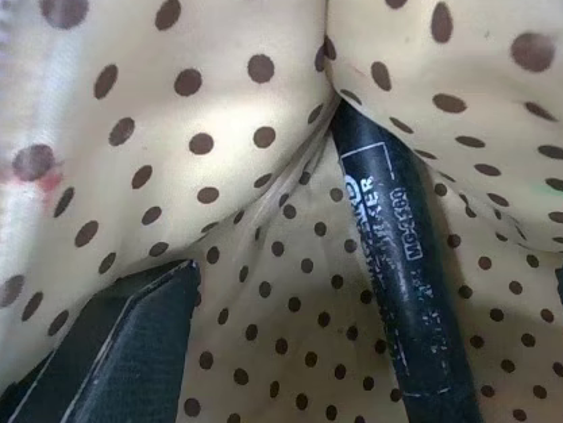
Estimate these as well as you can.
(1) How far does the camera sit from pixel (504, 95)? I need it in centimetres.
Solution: The depth is 6.4cm.
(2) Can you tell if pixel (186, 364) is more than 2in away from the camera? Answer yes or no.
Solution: yes
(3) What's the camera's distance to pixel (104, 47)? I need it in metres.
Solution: It's roughly 0.058m from the lens.
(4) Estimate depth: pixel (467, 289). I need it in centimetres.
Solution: Roughly 12.1cm.
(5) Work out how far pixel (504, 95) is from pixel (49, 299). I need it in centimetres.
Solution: Around 6.1cm, point to point.
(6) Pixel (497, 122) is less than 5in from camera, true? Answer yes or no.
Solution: yes
